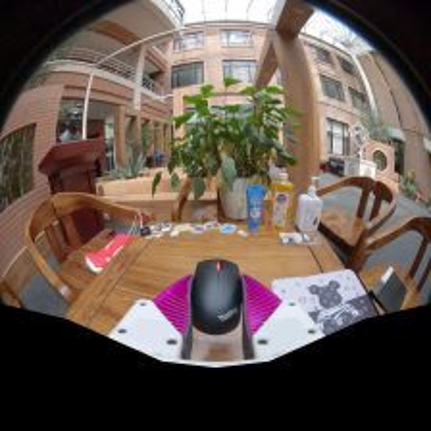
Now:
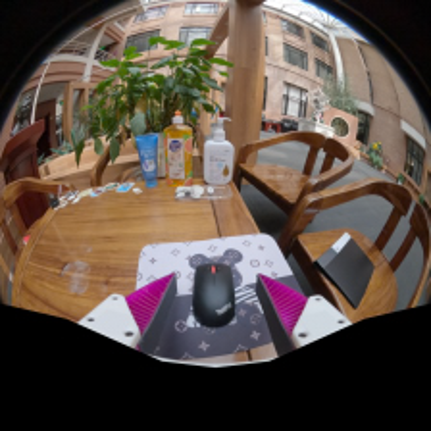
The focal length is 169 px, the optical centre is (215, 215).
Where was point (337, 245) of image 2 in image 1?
[384, 277]
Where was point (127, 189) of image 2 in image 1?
[232, 231]
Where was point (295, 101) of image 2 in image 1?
[338, 137]
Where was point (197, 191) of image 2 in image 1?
[297, 237]
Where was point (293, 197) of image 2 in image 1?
[352, 240]
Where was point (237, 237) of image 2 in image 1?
[333, 272]
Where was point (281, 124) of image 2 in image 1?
[328, 163]
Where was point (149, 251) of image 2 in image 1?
[278, 284]
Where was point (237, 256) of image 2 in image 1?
[337, 285]
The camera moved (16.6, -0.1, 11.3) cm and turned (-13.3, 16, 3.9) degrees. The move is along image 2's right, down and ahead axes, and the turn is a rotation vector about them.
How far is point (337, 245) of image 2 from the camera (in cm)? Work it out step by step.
In image 1: (384, 277)
Lens distortion: too large to triangulate
Depth by eye ≈ 51.3 cm
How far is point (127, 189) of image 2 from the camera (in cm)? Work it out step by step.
In image 1: (232, 231)
Lens distortion: too large to triangulate
Depth by eye ≈ 47.4 cm
